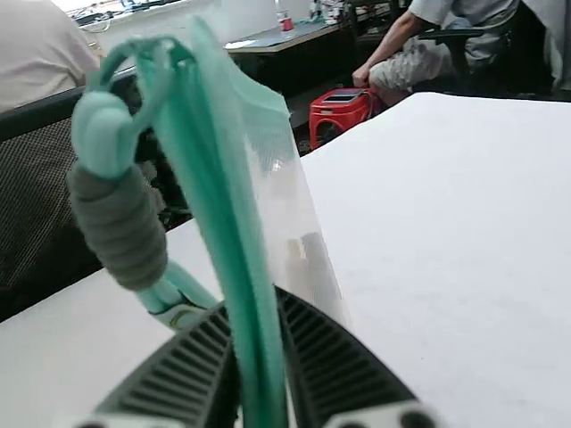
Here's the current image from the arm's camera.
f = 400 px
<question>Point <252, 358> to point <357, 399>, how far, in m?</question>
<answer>0.029 m</answer>
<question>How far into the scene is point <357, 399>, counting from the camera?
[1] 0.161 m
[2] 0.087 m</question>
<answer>[2]</answer>
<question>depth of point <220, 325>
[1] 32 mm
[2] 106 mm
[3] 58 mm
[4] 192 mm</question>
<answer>[2]</answer>
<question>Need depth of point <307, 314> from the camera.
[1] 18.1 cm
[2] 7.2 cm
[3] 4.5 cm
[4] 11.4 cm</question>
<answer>[4]</answer>
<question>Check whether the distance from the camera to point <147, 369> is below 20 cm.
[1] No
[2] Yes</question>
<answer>[2]</answer>
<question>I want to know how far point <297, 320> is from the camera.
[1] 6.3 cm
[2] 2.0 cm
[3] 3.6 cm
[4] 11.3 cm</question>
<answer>[4]</answer>
